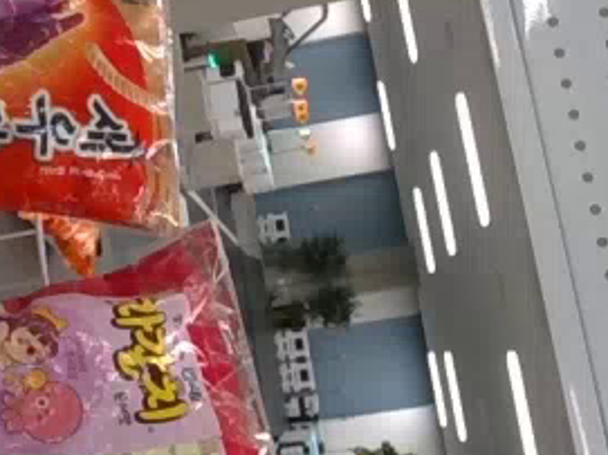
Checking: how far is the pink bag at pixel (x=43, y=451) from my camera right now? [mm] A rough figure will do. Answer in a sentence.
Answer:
It's about 358 mm away.
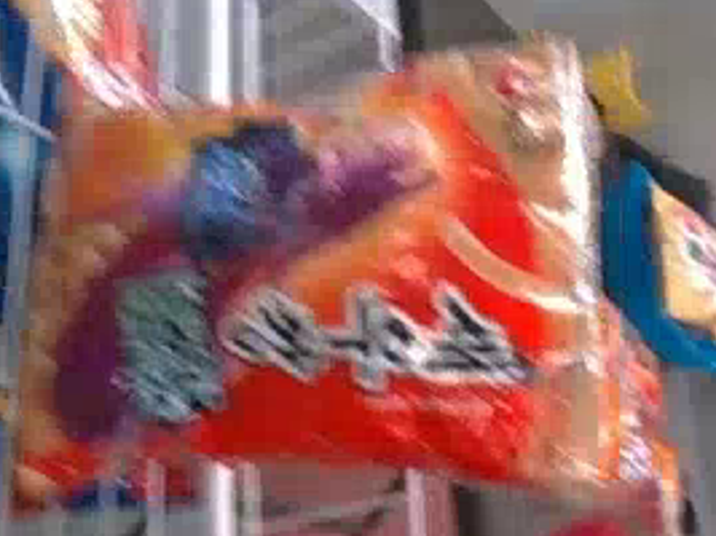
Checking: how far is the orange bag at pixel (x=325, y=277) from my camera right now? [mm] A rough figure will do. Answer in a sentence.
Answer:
It's about 332 mm away.
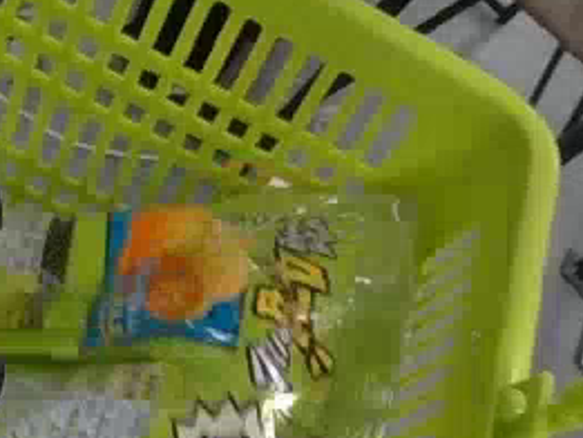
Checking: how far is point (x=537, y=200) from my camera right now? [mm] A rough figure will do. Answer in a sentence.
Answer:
It's about 277 mm away.
